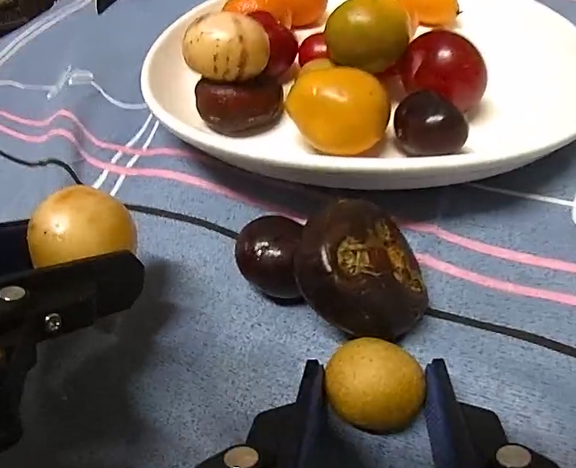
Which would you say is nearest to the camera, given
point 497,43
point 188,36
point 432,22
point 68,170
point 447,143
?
point 447,143

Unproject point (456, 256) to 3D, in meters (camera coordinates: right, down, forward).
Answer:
(0.062, 0.008, 0.155)

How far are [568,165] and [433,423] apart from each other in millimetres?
144

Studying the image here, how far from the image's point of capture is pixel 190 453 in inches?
4.90

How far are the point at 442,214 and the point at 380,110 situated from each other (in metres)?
0.048

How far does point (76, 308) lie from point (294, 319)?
0.073 meters

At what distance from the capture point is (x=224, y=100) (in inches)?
7.64

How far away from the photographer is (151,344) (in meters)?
0.152

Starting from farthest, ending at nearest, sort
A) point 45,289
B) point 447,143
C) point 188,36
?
point 188,36 → point 447,143 → point 45,289

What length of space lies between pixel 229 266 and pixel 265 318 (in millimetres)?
28

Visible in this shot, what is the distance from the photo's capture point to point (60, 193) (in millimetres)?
129

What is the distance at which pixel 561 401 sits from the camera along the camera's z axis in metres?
0.111

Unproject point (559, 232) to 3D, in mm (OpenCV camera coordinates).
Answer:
(107, -2, 153)

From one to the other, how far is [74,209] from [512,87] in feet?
0.719

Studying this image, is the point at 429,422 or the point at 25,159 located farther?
the point at 25,159

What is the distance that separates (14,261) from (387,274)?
0.415 ft

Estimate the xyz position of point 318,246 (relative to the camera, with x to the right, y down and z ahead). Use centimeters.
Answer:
(0.8, 0.3, 12.3)

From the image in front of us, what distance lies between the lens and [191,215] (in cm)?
18.8

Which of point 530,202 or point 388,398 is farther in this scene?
point 530,202

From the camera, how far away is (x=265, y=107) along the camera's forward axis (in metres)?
0.200

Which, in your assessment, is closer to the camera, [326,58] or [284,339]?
[284,339]

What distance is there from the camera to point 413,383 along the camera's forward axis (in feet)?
0.365

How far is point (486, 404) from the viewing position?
116 mm
